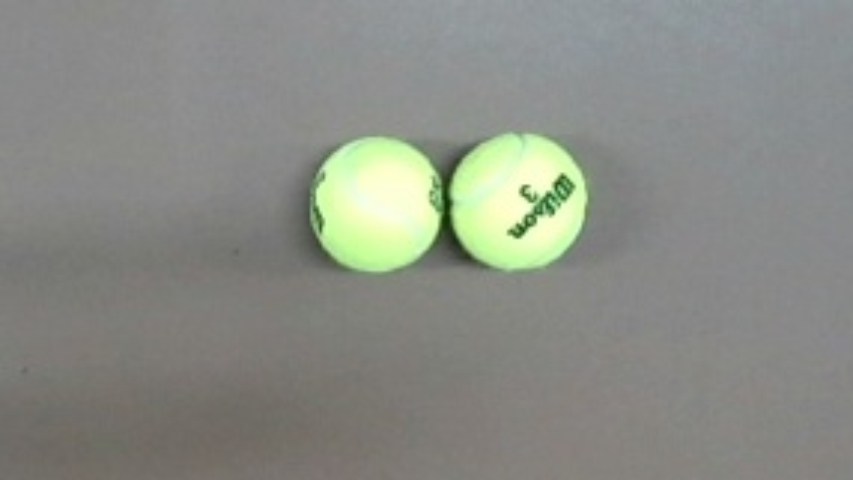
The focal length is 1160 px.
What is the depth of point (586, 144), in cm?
61.1
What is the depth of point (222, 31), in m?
0.606
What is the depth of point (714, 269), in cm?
62.0
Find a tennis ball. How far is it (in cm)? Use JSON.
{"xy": [374, 189], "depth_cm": 55.8}
